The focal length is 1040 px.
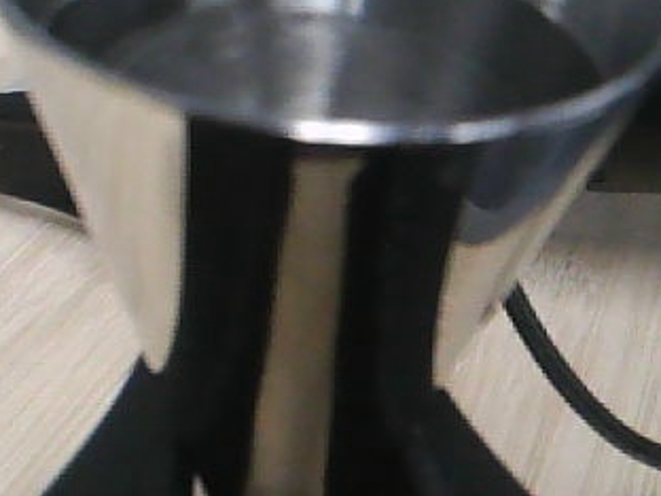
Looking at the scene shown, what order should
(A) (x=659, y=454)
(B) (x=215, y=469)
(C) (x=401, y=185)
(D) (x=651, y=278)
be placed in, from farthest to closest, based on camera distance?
(D) (x=651, y=278), (A) (x=659, y=454), (B) (x=215, y=469), (C) (x=401, y=185)

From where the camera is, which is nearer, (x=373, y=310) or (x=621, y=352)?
(x=373, y=310)

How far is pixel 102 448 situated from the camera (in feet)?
0.28

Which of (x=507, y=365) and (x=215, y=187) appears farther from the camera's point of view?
(x=507, y=365)

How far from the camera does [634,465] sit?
0.21m

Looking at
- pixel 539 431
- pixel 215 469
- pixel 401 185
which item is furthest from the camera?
pixel 539 431

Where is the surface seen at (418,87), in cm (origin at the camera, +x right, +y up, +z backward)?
(0.8, 1.4, -9.2)

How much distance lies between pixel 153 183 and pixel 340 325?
1.6 cm

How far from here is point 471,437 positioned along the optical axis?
90 millimetres

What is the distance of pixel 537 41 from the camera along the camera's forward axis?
0.09 m

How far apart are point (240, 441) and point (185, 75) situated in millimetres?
31

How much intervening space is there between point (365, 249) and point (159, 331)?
0.068 ft

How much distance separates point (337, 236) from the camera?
0.07 meters

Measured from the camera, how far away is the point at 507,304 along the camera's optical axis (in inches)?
7.51

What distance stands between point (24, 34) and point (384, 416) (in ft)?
0.13

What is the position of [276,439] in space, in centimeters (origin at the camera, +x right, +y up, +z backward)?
(-0.4, -1.4, -8.2)

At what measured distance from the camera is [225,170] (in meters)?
0.06

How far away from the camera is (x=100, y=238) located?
0.08 metres

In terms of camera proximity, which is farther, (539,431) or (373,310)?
(539,431)

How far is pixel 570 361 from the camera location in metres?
0.23

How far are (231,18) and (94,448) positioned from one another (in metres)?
0.04

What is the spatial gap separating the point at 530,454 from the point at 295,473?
0.440ft

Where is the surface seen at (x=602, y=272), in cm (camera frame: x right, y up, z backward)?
(6.4, -0.5, -25.2)
